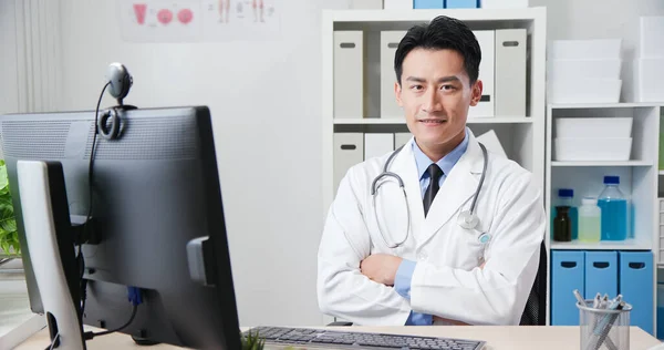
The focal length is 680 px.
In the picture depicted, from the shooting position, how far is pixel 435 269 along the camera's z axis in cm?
161

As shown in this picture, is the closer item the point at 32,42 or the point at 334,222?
the point at 334,222

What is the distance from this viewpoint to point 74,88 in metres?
3.12

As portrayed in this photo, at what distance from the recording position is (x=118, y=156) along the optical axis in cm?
96

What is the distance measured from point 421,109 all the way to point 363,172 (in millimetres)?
256

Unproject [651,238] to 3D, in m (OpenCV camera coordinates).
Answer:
(1.27, 0.25, 2.73)

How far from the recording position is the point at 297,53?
10.1ft

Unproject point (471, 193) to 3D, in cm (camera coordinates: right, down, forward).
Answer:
(36, 5, 176)

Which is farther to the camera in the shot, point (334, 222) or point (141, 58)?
point (141, 58)

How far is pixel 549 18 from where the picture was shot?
3000 mm

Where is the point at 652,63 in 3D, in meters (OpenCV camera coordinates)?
(1.25, -0.44, 2.68)

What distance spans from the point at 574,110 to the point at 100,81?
2134mm

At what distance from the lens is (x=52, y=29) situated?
3035 millimetres

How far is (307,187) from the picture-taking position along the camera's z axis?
3137 mm

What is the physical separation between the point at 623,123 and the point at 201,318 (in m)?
2.31

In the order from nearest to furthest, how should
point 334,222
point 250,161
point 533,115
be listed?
point 334,222 → point 533,115 → point 250,161

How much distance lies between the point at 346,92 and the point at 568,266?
112 centimetres

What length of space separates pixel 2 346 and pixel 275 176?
6.14ft

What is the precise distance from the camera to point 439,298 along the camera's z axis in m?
1.60

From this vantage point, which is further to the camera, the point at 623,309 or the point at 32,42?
the point at 32,42

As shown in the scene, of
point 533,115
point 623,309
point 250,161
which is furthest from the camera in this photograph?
point 250,161

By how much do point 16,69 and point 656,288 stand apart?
2.77m

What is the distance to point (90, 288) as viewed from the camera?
3.54 feet
